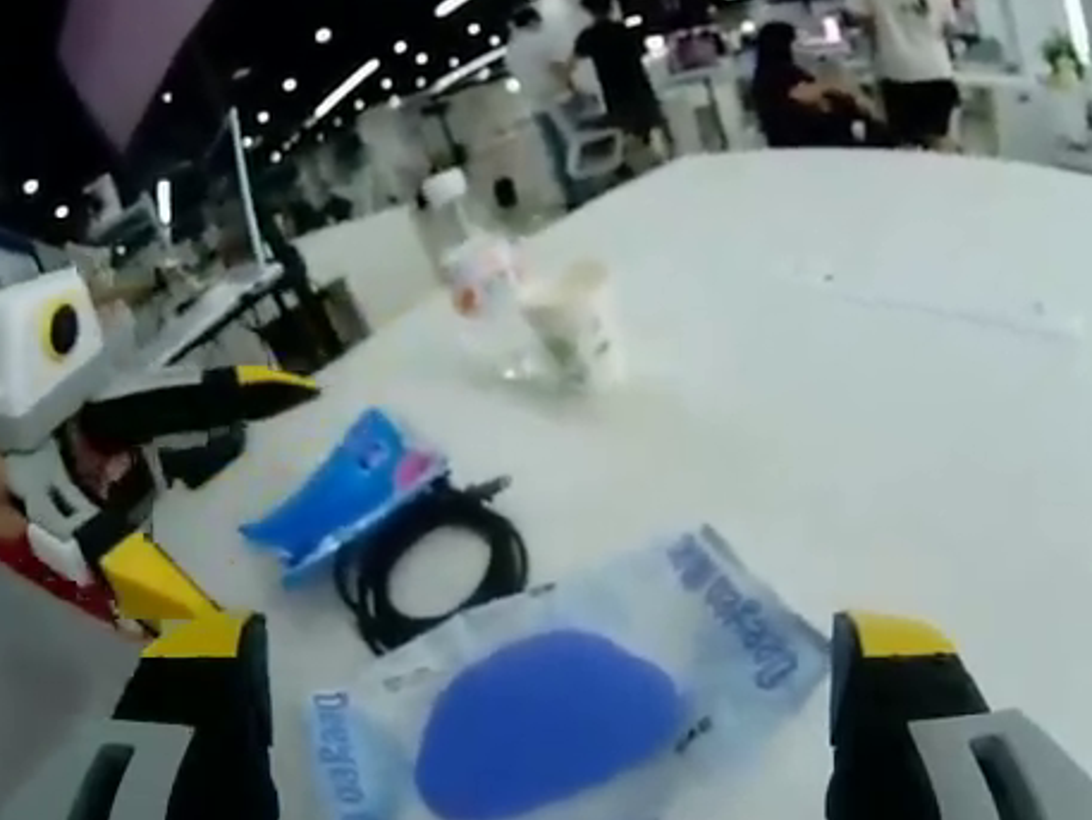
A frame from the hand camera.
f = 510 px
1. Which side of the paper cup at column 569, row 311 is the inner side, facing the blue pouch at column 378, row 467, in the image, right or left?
left
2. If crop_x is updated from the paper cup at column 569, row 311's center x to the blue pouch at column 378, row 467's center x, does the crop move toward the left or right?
left
